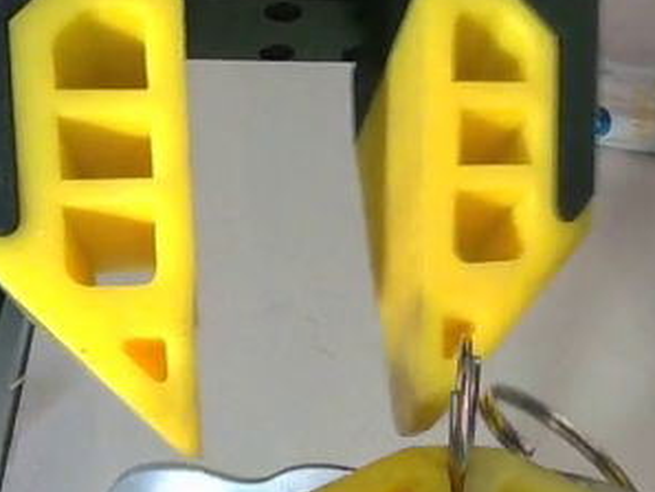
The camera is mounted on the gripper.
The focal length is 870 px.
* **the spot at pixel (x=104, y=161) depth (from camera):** 0.114 metres
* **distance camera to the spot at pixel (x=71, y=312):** 0.108 metres
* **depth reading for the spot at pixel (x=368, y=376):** 0.328 metres
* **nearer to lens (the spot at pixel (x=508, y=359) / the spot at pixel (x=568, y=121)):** the spot at pixel (x=568, y=121)
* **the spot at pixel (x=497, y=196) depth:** 0.117 metres
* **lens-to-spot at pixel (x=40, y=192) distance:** 0.107 metres
